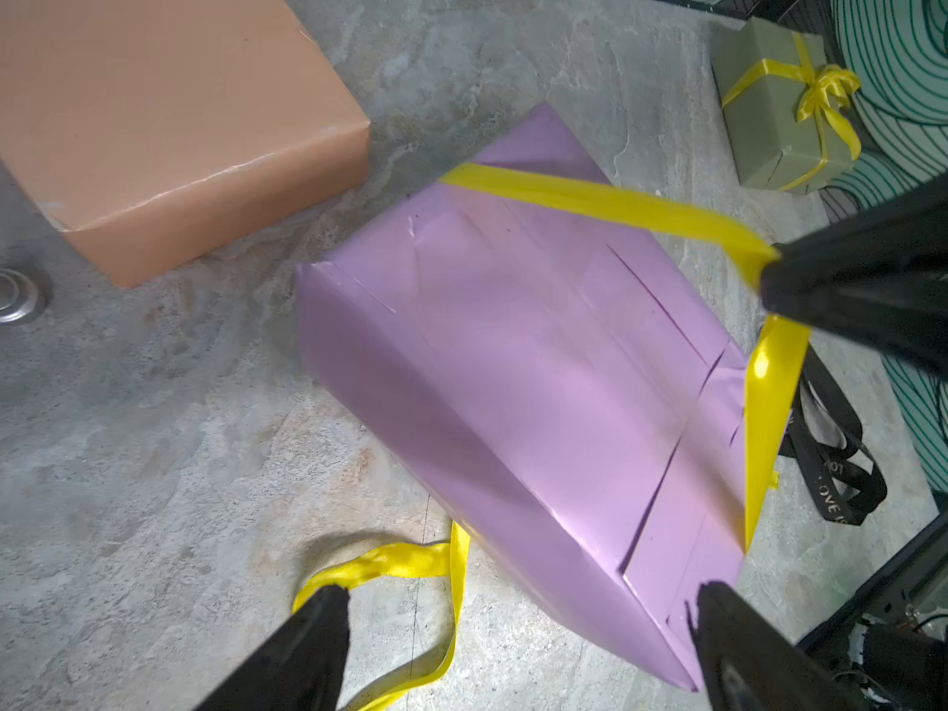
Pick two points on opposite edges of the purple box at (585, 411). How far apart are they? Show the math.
Real span ≈ 23.3 cm
Edges: (389, 210), (739, 569)
Span in the image = sqrt((739 - 389)^2 + (569 - 210)^2) = 501 px
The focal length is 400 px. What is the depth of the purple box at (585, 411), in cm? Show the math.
Depth = focal length * real span / span in the image = 400 * 23.3 / 501 = 18.6 cm
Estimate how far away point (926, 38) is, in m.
0.518
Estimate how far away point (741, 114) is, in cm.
49.8
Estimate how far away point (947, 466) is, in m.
0.569
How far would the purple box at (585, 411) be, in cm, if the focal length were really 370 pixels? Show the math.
Depth = focal length * real span / span in the image = 370 * 23.3 / 501 = 17.2 cm
